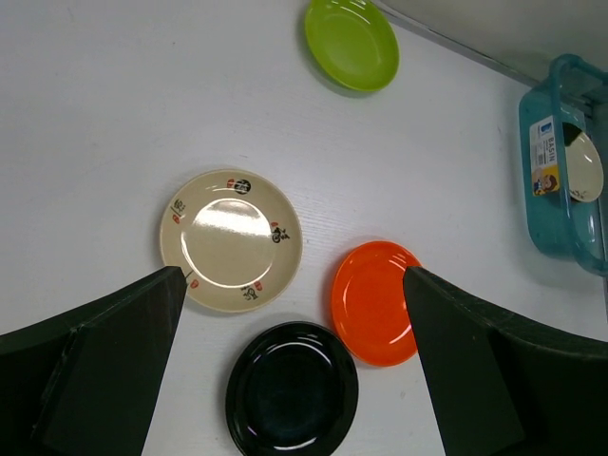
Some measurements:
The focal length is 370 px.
Any green plate in view? Yes or no?
yes

Give a pixel on a cream plate, and its distance along the optical axis in meters.
column 232, row 240, 0.398 m

Say whether point column 230, row 254 is located less than 0.7 m from the camera that shot this. Yes or no?
yes

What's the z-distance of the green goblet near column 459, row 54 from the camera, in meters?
I can't spot any green goblet.

Where in the image do you see the bin, and how far from the camera (in meters)?
column 560, row 181, 0.548 m

